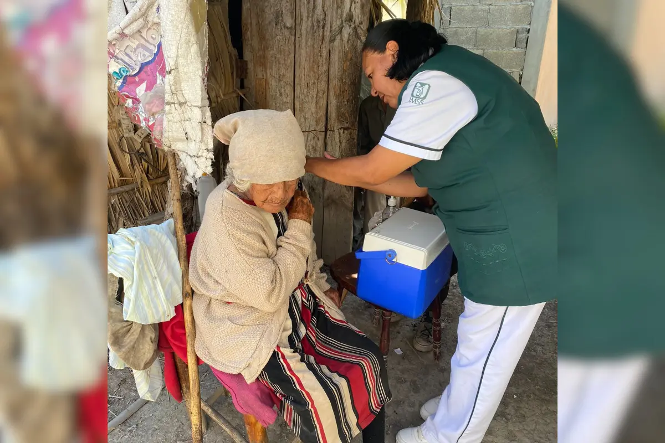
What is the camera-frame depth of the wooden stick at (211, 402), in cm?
235.2
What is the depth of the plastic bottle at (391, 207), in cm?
252.3
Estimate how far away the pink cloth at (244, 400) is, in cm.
164.3
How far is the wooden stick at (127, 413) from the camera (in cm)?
223.8
